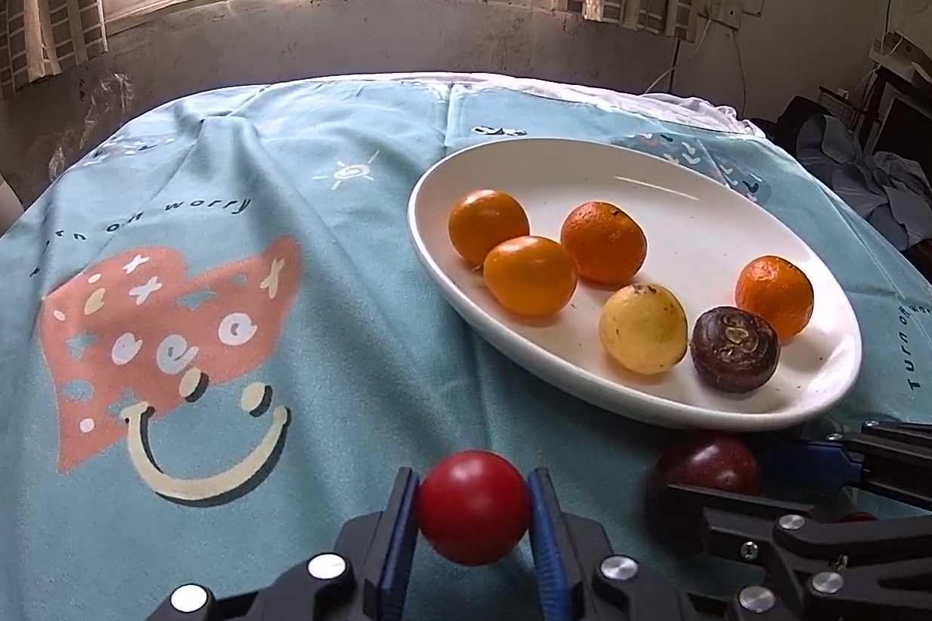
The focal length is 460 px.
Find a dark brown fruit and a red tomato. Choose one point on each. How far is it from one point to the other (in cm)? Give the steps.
Dark brown fruit: pixel (734, 348), depth ≈ 17.2 cm
Red tomato: pixel (473, 506), depth ≈ 10.4 cm
Gap in the image plane ≈ 11.7 cm
Depth gap = 17.2 - 10.4 = 6.8 cm
Straight-line distance = sqrt(gap in the image plane^2 + depth gap^2) = sqrt(11.7^2 + 6.8^2) = 13.5 cm
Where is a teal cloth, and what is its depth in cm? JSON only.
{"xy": [169, 337], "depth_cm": 17.4}
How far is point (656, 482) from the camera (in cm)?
14.1
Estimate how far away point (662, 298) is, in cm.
16.5
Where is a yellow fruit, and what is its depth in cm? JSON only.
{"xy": [644, 330], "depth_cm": 16.3}
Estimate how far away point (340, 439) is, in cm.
14.8
